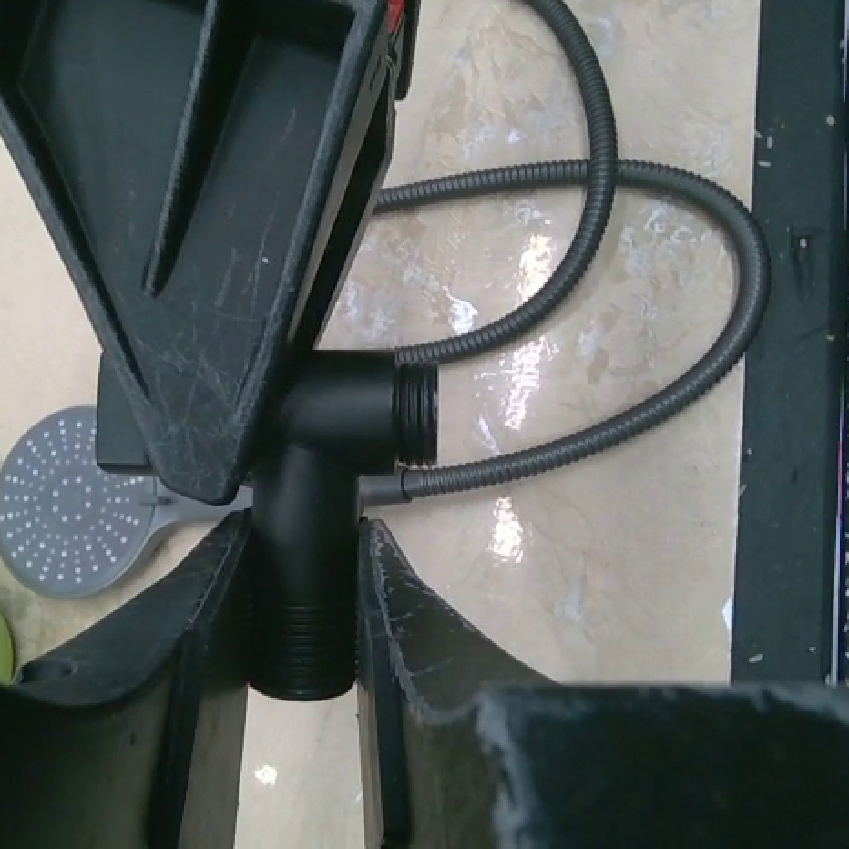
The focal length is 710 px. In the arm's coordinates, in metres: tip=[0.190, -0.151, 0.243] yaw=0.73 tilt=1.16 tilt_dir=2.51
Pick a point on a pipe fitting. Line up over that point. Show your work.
Pipe fitting: pixel (337, 421)
Going straight down, the gripper lands at: (519, 579)
Gap right in the picture ~ 0.020 m, after correcting for the viewing angle (in raw pixels, the point is left of the landing spot)
Gap up in the picture ~ 0.016 m
Picture right, in the arm's axes = (cos(yaw), sin(yaw)) = (cos(0.73), sin(0.73)) = (0.745, 0.667)
Picture up, in the arm's axes = (-sin(yaw), cos(yaw)) = (-0.667, 0.745)
Move = gap right * picture right + gap up * picture up = 0.020 * (0.745, 0.667) + 0.016 * (-0.667, 0.745) = (0.004, 0.025) m
New position = tip + move = (0.190, -0.151) + (0.004, 0.025) = (0.194, -0.126) m
Length of the move = sqrt(0.004**2 + 0.025**2) = 0.025 m
Lined up before moving (within 0.02 m)? 0.025 >= 0.02, so no
